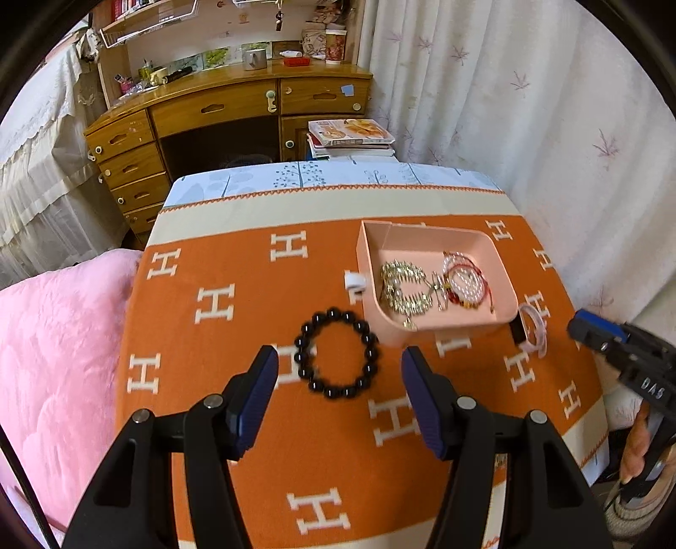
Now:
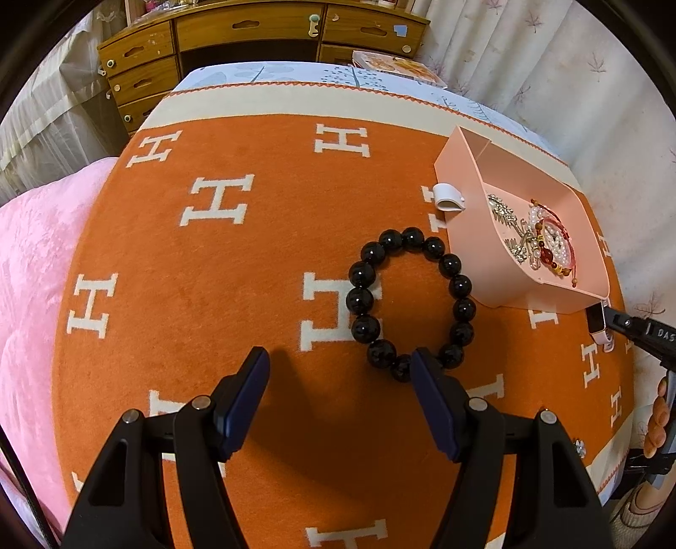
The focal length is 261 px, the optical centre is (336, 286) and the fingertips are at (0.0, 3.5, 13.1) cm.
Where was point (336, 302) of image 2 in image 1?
[290, 359]
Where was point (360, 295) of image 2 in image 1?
[301, 353]
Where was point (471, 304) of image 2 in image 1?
[375, 350]
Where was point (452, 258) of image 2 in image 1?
[360, 322]
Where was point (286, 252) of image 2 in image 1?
[260, 333]
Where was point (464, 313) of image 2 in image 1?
[371, 356]
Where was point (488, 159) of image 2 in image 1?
[395, 236]
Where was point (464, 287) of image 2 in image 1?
[370, 340]
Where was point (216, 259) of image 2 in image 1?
[221, 342]
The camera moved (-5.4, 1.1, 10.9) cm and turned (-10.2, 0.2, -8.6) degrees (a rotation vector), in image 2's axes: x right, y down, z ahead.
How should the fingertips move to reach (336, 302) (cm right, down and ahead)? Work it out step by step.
Same point in image 1: (290, 359)
Lens distortion: too large to triangulate
Depth by eye: about 14.7 cm
Right of the camera = (x - centre x) * depth / focal length = (336 - 336) * 14.7 / 261 = 0.0 cm
Down from the camera = (y - centre y) * depth / focal length = (302 - 286) * 14.7 / 261 = 0.9 cm
Offset = (right, down, depth) - fingertips = (0.0, 0.9, 14.7) - (0.0, 3.5, 13.1) = (0.0, -2.6, 1.6) cm
Is that point where the fingertips would close? no
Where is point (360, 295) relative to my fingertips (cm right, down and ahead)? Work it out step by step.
Same point in image 1: (301, 353)
Lens distortion: small
Without the rotation = (301, 353) rotated by (10.2, -0.2, 8.6) degrees = (295, 300)
Shift in x = 295 - 360 = -65 px
Pixels from centre = 295 - 336 = -41 px
Depth = (focal length * move right - pixels from centre * move ahead) / shift = (261 * (-5.4) - (-41) * 10.9) / (-65) = (-1409.4 - (-446.9)) / (-65) = -962.5 / (-65) = 14.8 cm
Right of the camera = (x - centre x) * depth / focal length = (360 - 336) * 14.8 / 261 = 1.4 cm
Down from the camera = (y - centre y) * depth / focal length = (295 - 286) * 14.8 / 261 = 0.5 cm
Offset = (right, down, depth) - fingertips = (1.4, 0.5, 14.8) - (0.0, 3.5, 13.1) = (1.4, -3.0, 1.7) cm
Is that point where the fingertips would close? no
